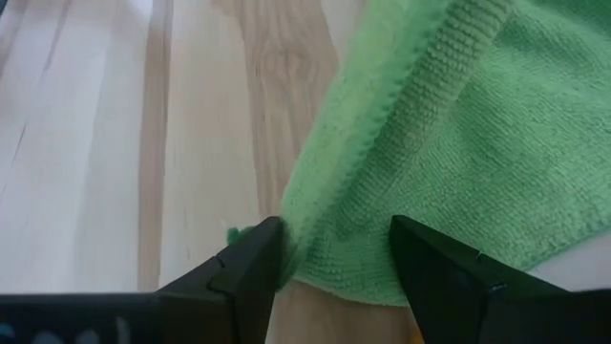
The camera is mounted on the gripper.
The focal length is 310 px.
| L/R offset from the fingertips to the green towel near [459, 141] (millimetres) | right 49 |
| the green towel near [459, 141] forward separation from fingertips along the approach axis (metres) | 0.021 |
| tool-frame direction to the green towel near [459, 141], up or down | up |
